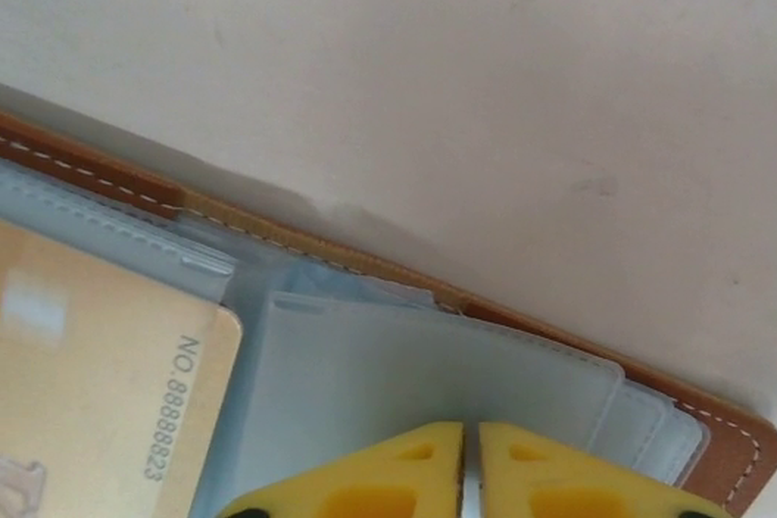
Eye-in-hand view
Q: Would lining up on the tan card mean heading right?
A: No
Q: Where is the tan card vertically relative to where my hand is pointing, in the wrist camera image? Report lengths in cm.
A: 2.3 up
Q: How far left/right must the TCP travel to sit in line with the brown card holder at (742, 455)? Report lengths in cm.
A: 4.4 right
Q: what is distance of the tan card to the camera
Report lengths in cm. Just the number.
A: 7.8
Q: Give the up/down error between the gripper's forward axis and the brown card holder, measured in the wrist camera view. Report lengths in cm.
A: 0.1 down
